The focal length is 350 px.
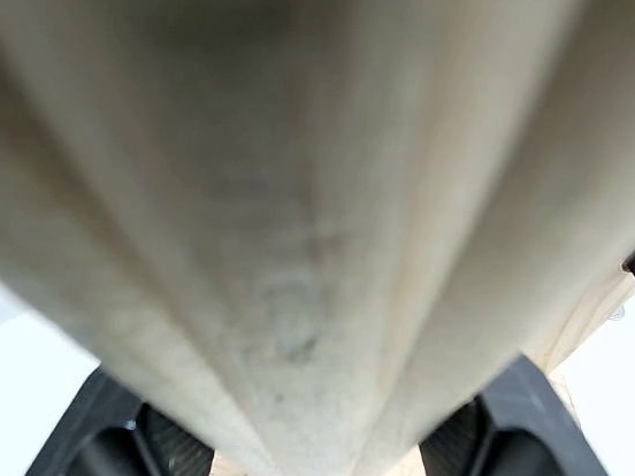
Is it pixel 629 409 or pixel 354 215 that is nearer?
pixel 354 215

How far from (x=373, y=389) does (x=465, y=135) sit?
0.135 feet

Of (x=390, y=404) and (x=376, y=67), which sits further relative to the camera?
(x=390, y=404)

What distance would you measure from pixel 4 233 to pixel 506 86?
0.219ft

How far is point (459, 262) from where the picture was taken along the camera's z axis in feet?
0.157

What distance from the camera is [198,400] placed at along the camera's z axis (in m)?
0.059

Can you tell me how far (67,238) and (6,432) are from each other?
184 mm

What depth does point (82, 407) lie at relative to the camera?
0.054 m

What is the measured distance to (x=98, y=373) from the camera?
6.0 cm

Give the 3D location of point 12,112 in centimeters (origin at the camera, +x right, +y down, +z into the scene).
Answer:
(-3.8, -1.6, 4.4)

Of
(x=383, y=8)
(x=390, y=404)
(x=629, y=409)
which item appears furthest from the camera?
(x=629, y=409)

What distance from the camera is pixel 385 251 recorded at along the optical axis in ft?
0.150

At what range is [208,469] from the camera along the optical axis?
0.073m

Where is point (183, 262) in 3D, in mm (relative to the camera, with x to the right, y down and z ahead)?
(-18, 3, 47)

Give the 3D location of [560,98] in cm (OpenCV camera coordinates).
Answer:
(2.8, -1.6, 4.1)

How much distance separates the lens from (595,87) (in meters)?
0.041

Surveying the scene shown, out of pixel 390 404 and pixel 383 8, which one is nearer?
pixel 383 8

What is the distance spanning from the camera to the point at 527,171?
0.143ft

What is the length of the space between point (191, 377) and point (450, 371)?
0.139ft

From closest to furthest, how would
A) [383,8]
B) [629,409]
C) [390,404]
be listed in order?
[383,8]
[390,404]
[629,409]

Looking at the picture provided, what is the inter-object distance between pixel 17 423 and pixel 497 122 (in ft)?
0.752

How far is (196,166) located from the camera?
42mm

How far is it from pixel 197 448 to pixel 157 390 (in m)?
0.019
